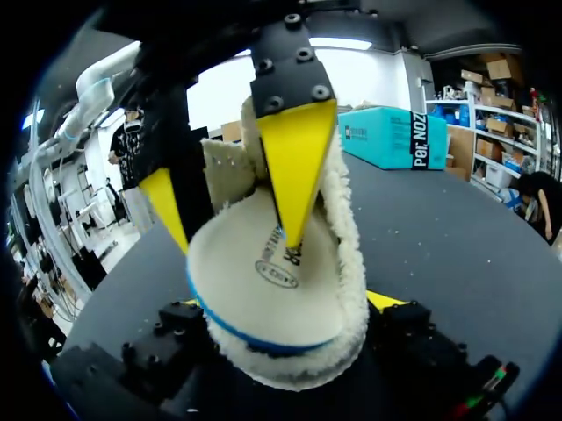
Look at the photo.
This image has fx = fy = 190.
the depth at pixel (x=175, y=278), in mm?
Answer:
143 mm
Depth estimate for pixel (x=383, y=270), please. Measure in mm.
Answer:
126 mm
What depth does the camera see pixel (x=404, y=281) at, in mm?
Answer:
111 mm
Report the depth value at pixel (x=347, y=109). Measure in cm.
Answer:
272.9 cm
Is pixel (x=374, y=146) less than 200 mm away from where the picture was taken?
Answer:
nope
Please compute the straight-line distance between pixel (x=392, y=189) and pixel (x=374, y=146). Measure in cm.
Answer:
18.1 cm
